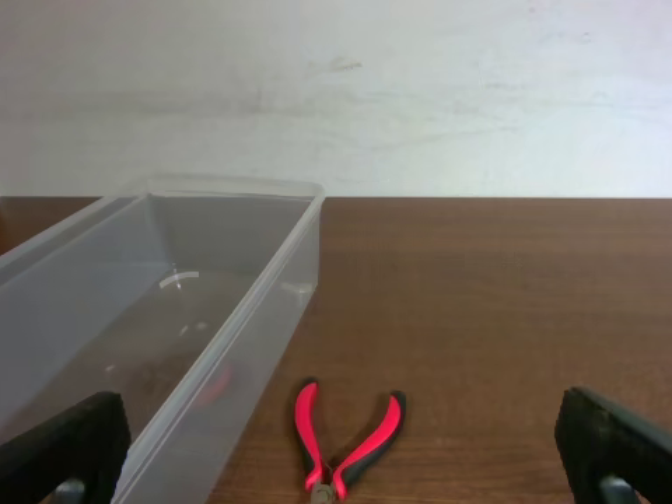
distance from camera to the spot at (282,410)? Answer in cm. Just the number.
31.3
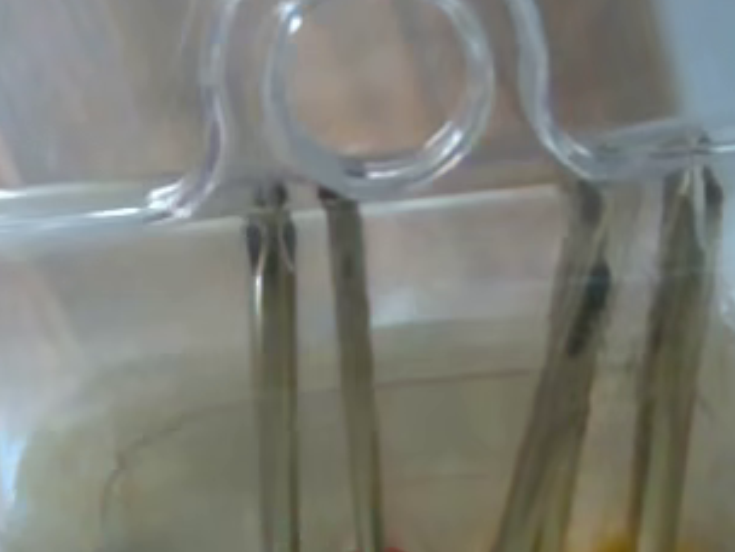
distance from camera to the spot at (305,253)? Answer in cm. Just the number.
18.8
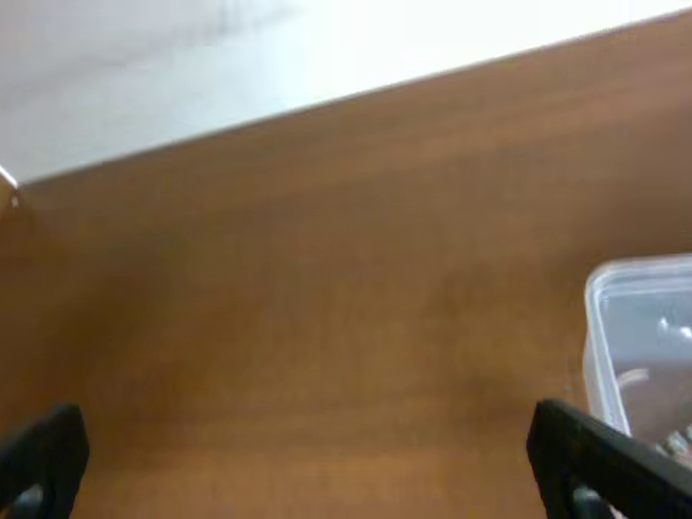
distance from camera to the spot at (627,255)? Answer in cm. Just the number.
37.0
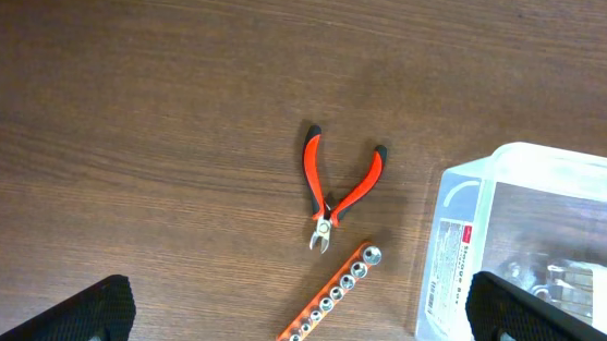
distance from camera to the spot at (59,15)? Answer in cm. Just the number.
32.0
